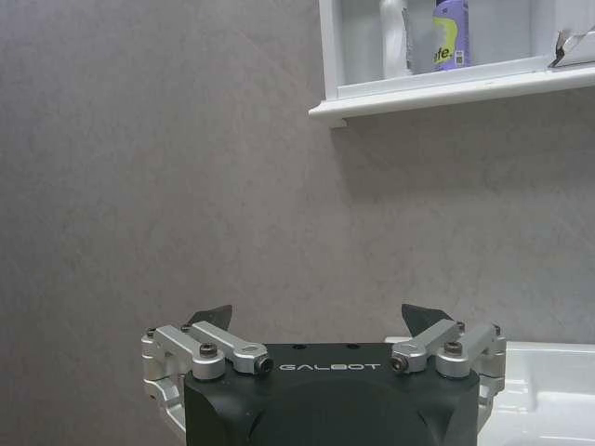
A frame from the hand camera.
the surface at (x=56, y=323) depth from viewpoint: 0.89 m
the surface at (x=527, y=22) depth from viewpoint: 0.51 m
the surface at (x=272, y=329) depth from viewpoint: 0.70 m
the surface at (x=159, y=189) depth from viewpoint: 0.74 m
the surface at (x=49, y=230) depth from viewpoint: 0.85 m
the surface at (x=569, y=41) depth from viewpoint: 0.41 m
